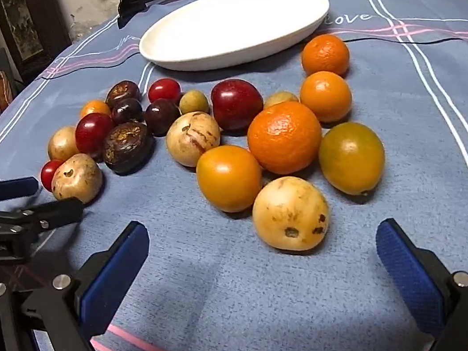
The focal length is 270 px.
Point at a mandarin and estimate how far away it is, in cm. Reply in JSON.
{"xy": [285, 136], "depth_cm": 15.0}
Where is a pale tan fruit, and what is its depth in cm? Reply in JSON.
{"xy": [289, 212], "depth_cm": 11.9}
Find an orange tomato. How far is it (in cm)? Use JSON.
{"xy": [228, 178], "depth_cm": 14.1}
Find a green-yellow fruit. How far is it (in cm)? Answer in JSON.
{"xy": [351, 157], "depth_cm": 13.6}
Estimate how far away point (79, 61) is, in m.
0.425
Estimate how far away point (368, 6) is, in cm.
34.4
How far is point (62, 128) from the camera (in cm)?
21.7
